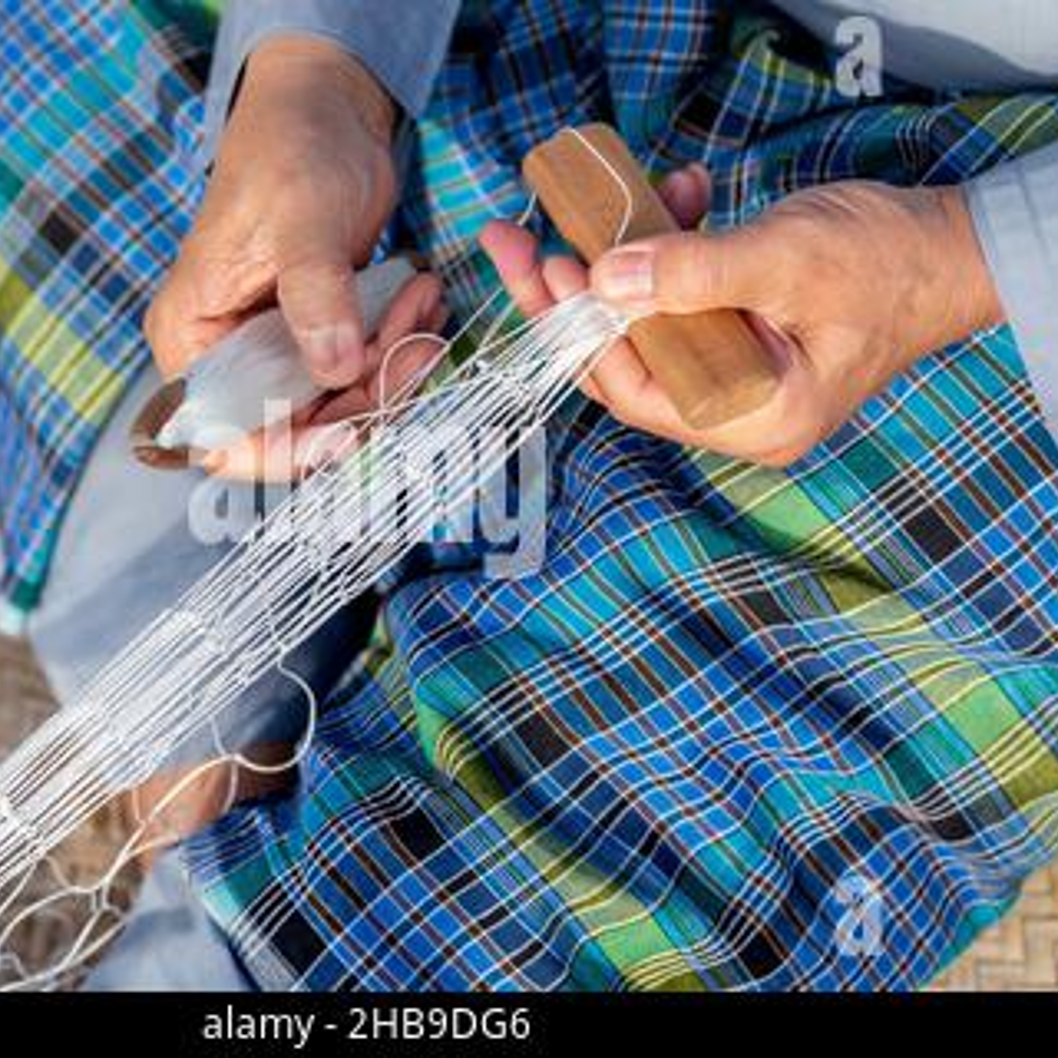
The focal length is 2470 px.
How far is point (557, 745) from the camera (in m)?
1.010
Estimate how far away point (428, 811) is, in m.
1.012
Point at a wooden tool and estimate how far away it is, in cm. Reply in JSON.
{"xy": [666, 342], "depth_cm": 91.8}
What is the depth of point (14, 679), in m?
1.313
